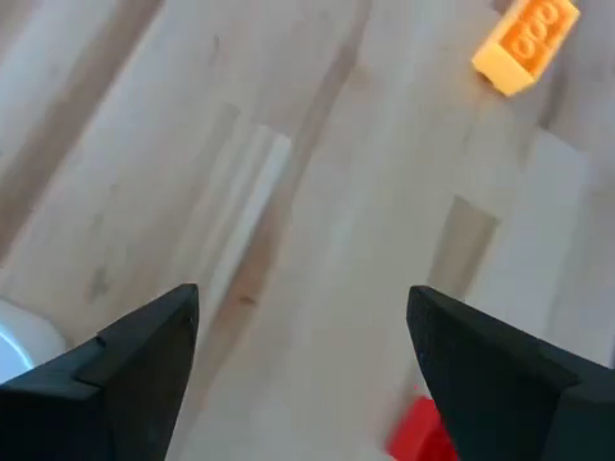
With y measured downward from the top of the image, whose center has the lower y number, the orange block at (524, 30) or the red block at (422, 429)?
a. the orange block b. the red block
a
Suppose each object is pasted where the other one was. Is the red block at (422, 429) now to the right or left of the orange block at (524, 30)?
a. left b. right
b
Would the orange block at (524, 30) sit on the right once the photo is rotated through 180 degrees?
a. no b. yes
a
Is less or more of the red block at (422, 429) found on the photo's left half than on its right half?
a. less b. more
a
